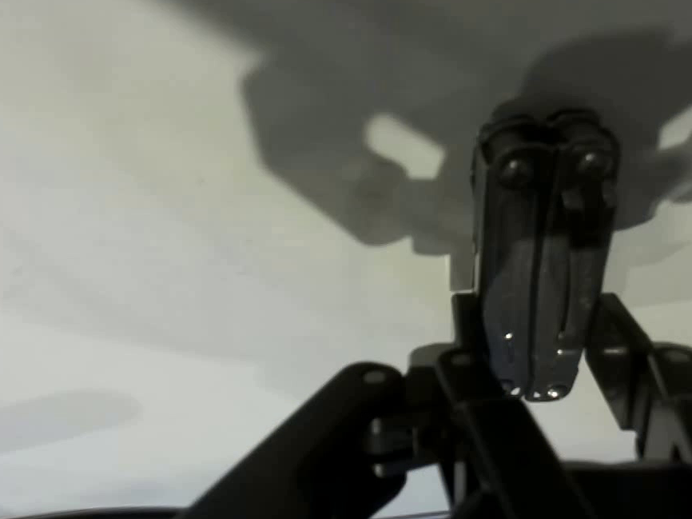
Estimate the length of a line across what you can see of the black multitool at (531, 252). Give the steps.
Actual size ≈ 3.2 cm
Opposite edges: (475, 248), (607, 259)
Size in the image = √((607 - 475)² + (259 - 248)²) = 132 px
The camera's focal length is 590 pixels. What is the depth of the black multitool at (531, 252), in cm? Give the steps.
Depth = focal length × actual size / size in the image = 590 × 3.2 / 132 = 14.3 cm
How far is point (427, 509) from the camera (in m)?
0.339
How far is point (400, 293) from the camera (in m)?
0.184
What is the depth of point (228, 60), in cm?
11.7
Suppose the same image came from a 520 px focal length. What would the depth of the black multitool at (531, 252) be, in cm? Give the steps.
Depth = focal length × actual size / size in the image = 520 × 3.2 / 132 = 12.6 cm
